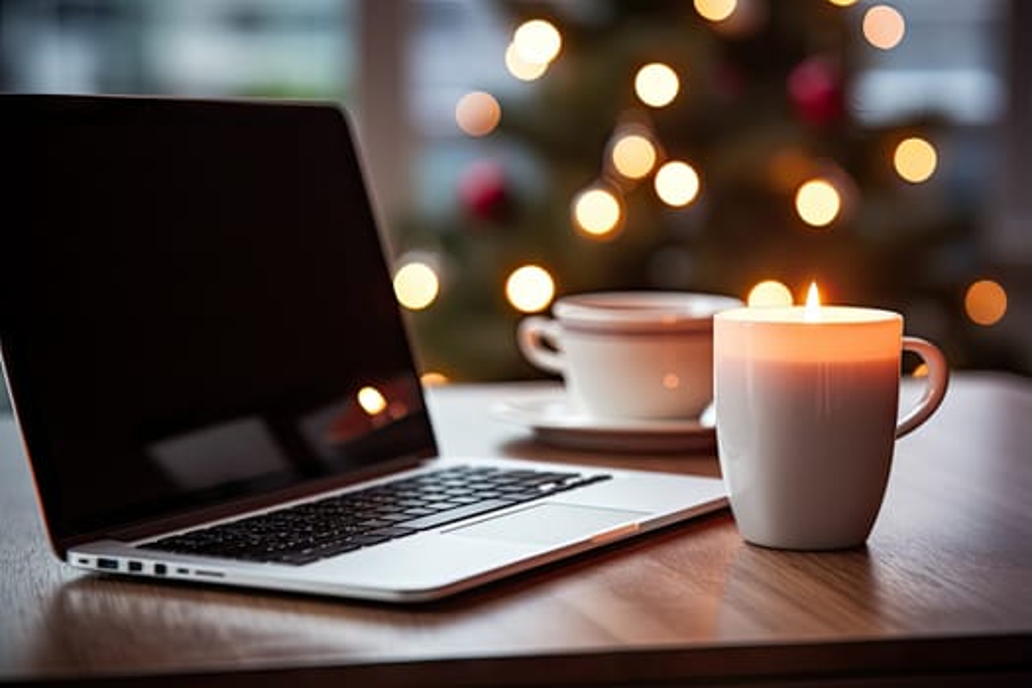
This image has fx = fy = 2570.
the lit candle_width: 88 millimeters
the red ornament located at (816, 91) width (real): 68 millimeters
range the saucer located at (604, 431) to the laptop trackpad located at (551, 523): 229 millimeters
